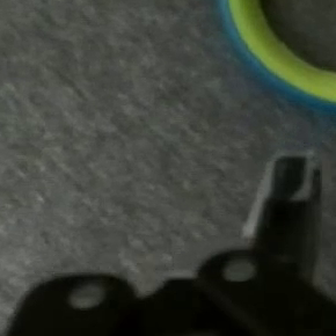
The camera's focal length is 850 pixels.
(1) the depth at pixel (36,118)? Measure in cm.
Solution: 19.3
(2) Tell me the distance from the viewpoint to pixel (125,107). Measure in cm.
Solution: 18.7
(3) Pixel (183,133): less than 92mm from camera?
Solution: No.
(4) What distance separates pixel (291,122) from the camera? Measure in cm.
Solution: 17.8
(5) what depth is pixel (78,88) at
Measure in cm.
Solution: 18.9
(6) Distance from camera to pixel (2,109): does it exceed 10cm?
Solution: Yes.
